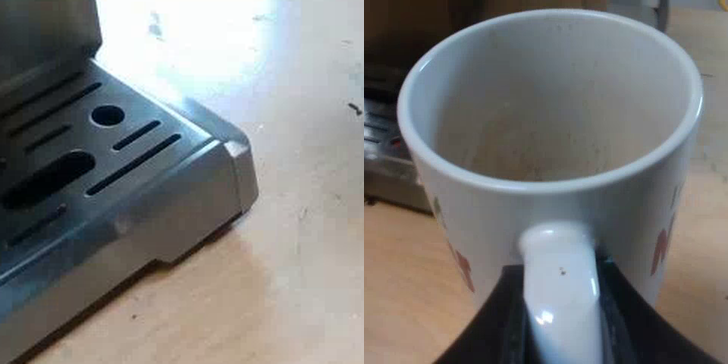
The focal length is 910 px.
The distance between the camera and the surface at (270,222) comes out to 52.4 cm.
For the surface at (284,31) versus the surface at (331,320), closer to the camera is the surface at (331,320).
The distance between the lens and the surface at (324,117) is 59.6 cm.
